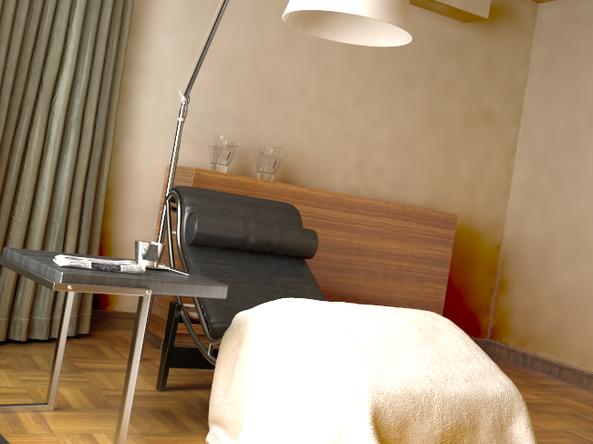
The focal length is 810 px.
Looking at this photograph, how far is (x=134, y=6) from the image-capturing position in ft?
13.8

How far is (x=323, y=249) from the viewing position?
14.3 ft

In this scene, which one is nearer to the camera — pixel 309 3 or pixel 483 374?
pixel 483 374

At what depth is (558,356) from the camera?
4.96m

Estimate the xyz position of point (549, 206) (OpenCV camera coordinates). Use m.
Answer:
(1.66, -0.10, 5.18)

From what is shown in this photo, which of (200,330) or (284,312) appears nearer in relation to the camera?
(284,312)

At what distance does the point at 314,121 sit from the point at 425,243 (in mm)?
975

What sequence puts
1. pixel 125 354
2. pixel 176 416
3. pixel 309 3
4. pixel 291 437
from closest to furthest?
1. pixel 291 437
2. pixel 309 3
3. pixel 176 416
4. pixel 125 354

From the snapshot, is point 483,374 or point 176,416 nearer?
point 483,374

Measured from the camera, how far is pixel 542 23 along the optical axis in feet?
17.9

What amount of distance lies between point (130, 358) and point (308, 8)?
46.8 inches

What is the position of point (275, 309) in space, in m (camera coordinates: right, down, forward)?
(-0.06, 0.26, 2.45)

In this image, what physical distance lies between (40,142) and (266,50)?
152 centimetres

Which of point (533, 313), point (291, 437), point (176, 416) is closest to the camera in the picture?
point (291, 437)

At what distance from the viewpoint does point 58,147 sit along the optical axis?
3637 millimetres

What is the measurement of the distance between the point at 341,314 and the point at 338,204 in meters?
2.01

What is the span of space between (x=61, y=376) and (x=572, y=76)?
3665mm

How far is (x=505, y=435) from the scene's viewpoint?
2232 mm

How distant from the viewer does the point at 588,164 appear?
194 inches

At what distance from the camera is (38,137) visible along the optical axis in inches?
140

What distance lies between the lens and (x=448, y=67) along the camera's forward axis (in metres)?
5.18

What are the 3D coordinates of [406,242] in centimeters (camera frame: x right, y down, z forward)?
(63, 12, 461)

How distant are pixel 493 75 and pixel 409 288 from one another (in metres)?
1.70
